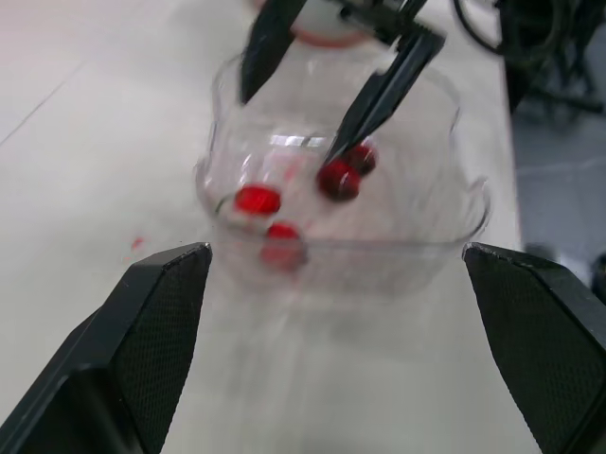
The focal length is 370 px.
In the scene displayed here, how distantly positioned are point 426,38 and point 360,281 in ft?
0.460

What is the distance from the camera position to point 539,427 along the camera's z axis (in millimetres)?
70

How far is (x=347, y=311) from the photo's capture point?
0.735ft

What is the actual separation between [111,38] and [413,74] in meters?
0.306

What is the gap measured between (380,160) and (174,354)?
0.250m

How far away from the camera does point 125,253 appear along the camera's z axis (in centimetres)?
23.0

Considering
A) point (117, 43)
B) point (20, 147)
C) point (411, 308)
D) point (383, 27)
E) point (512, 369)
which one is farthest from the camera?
point (117, 43)

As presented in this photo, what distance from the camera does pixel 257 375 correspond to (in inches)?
7.80

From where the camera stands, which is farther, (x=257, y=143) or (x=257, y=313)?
(x=257, y=143)

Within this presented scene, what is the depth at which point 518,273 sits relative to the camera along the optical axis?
3.05 inches

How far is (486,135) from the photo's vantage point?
32.5 centimetres

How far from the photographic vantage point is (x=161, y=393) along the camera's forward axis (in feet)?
0.222

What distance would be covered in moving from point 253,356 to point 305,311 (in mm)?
39

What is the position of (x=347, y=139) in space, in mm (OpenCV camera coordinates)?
(21, -44, 191)

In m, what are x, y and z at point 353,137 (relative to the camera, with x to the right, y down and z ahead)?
(0.024, -0.045, 0.188)

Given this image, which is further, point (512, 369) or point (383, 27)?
point (383, 27)

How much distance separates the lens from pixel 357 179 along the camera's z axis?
0.268 meters

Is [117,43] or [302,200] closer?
[302,200]

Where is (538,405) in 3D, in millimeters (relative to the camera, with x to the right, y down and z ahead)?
(44, 34, 70)

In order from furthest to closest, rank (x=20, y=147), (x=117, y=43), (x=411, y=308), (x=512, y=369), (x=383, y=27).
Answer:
1. (x=117, y=43)
2. (x=20, y=147)
3. (x=411, y=308)
4. (x=383, y=27)
5. (x=512, y=369)

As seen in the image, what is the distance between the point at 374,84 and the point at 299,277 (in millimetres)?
119

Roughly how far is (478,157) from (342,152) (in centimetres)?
16.2

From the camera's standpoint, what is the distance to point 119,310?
0.062 metres
